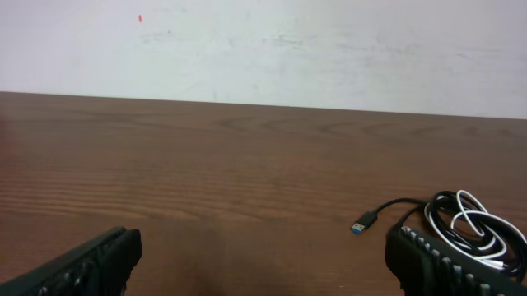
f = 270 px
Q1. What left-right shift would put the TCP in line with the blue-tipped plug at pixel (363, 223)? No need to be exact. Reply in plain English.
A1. 12 centimeters right to line up with the blue-tipped plug at pixel (363, 223).

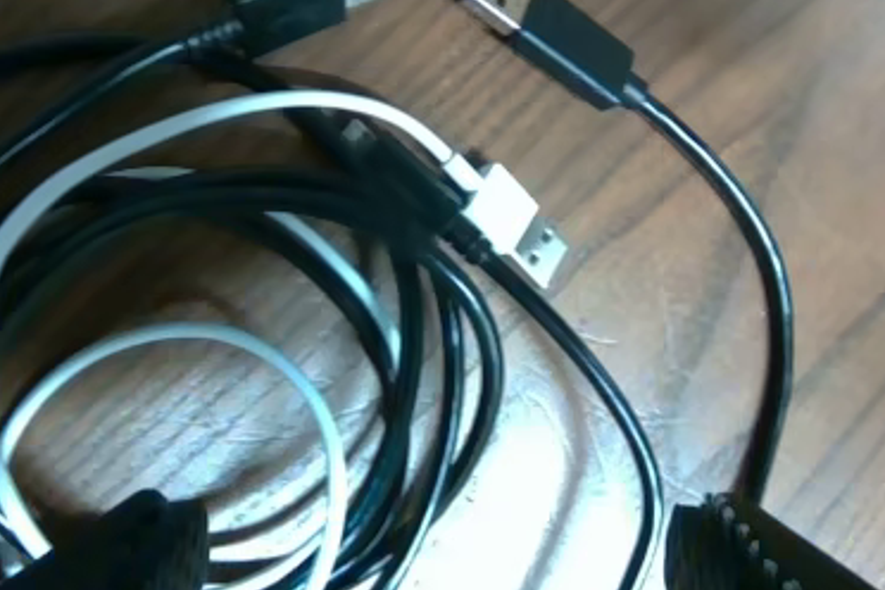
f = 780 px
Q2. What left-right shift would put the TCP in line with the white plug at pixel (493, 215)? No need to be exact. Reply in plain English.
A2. 1 centimeter right to line up with the white plug at pixel (493, 215).

